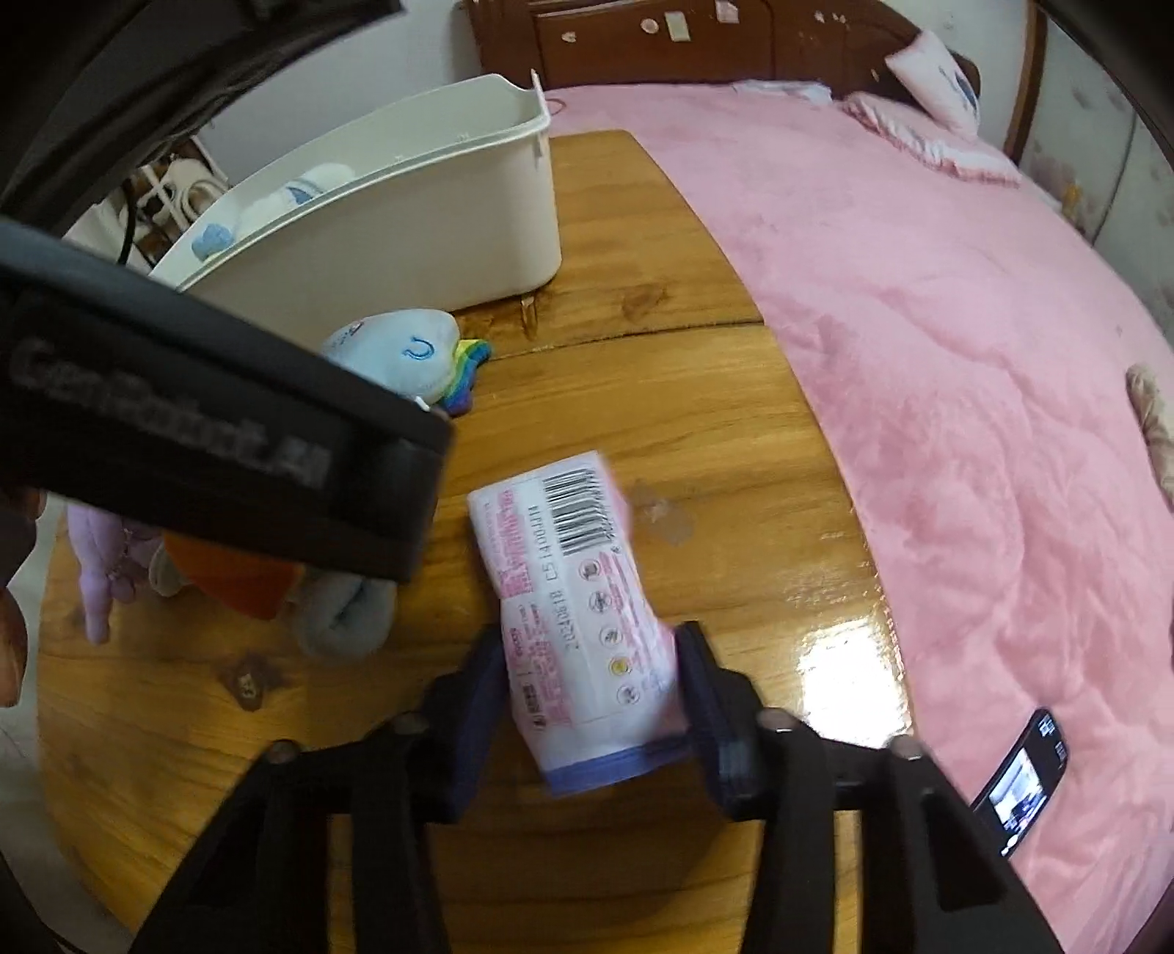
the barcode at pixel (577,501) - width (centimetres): 1.5
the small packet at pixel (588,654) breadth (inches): 1.5
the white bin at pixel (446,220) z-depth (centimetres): 14.6
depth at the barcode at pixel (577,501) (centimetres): 12.5
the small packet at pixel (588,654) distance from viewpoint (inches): 4.1
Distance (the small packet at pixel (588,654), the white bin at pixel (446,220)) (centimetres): 16.7
